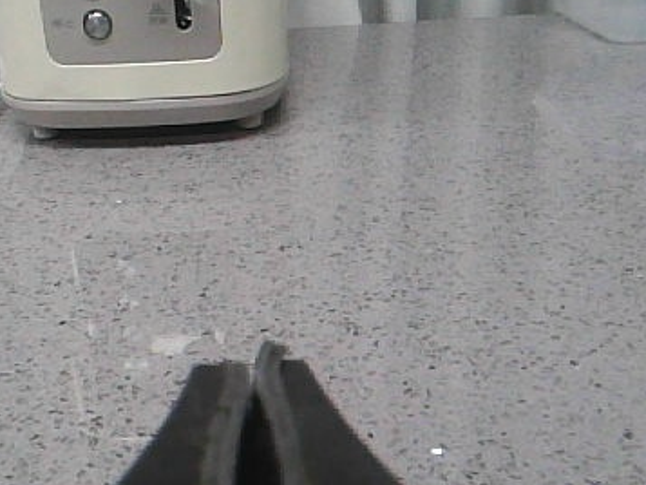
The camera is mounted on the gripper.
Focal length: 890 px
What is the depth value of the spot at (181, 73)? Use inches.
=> Roughly 16.5in
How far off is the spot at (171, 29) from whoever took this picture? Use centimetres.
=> Roughly 41.0cm
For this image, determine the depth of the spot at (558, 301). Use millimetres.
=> Roughly 303mm
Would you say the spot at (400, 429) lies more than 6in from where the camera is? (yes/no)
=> Yes
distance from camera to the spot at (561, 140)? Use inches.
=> Roughly 17.4in
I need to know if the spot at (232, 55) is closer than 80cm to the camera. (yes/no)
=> Yes
